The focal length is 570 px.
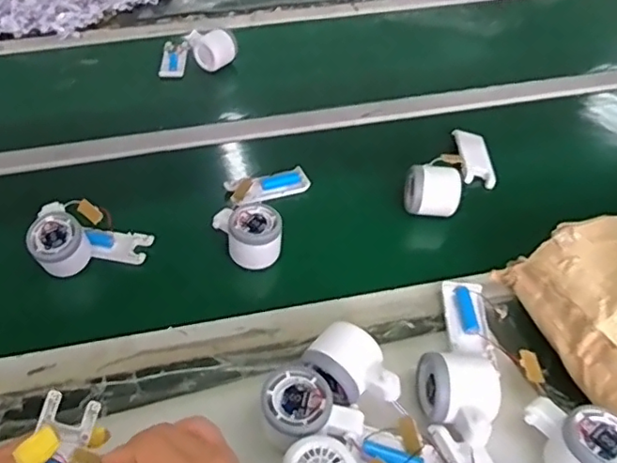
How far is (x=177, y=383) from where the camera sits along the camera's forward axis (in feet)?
1.73

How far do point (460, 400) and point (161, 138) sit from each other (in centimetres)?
51.6

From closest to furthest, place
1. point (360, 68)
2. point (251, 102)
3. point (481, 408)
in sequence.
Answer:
point (481, 408) → point (251, 102) → point (360, 68)

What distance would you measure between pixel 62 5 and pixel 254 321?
0.76 metres

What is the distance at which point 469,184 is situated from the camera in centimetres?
77.0

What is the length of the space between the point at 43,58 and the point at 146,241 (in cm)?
50.9

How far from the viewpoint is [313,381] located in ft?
1.59

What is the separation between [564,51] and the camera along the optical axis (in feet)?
5.25

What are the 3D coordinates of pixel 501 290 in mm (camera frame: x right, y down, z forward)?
(198, 61, 631)

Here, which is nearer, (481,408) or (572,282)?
(481,408)

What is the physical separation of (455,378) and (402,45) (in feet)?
2.35

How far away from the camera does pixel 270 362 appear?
551mm

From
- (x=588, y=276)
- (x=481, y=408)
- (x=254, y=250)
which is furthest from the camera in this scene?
(x=254, y=250)

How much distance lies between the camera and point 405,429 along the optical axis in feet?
1.65

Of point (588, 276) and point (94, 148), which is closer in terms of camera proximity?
point (588, 276)

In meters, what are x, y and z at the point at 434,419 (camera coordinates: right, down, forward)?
(0.102, 0.157, 0.498)

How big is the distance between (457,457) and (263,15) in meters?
0.86

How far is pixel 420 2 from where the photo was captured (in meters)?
1.16

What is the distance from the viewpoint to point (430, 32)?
3.693 ft

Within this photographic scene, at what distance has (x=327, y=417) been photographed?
0.47 meters

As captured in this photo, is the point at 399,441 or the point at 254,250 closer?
the point at 399,441

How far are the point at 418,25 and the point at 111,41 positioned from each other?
582 mm

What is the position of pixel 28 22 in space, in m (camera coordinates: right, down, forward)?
(-0.503, -0.378, 0.957)
